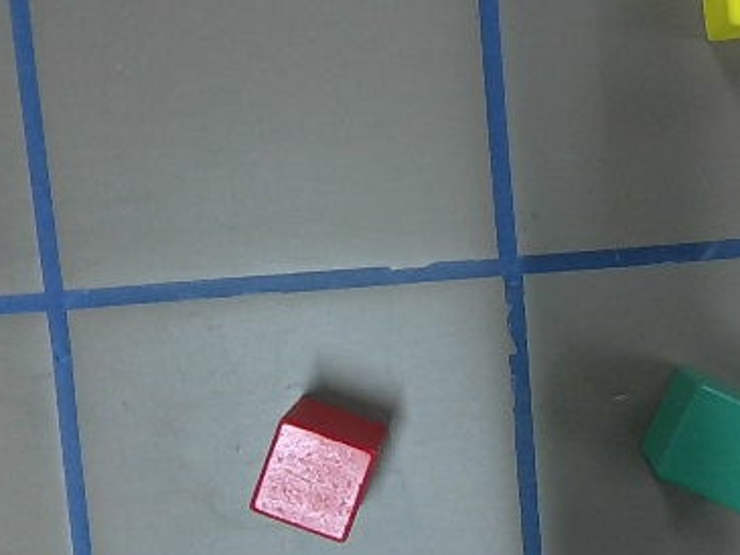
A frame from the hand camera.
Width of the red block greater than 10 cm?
No.
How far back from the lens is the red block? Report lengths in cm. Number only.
45.4
